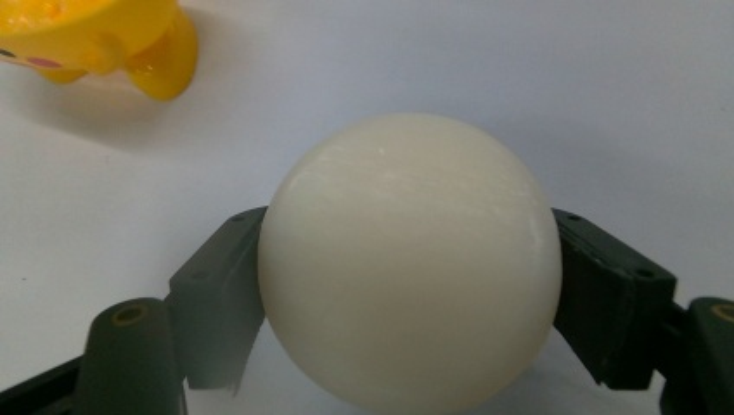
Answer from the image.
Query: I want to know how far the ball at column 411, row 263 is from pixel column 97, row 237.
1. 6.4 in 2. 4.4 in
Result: 1.
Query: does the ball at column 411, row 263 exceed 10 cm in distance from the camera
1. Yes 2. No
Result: 2.
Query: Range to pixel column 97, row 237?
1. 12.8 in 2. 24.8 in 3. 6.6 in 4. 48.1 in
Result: 3.
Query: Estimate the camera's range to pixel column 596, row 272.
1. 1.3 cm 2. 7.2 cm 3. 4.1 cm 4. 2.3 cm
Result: 2.
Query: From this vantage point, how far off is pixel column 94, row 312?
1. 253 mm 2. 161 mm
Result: 2.
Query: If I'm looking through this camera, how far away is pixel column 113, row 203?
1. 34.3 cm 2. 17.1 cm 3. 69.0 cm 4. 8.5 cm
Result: 2.
